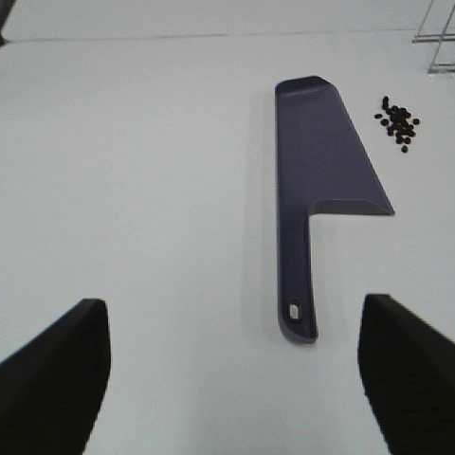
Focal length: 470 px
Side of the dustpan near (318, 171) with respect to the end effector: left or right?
Right.
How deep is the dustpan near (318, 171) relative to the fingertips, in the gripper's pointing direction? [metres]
0.340m.
